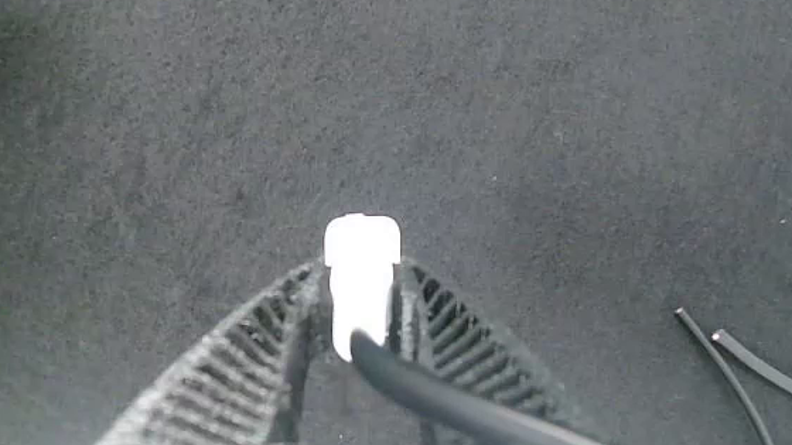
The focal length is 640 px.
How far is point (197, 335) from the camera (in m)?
0.212
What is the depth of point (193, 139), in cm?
21.2
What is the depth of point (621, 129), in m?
0.222
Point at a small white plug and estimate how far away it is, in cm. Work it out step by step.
Location: (362, 242)
Edges: (330, 287), (392, 287)
Size in pixels = 392 - 330 = 62 px
Real size ~ 1.2 cm
Depth = focal length * real size / size in pixels = 640 * 1.2 / 62 = 12.4 cm
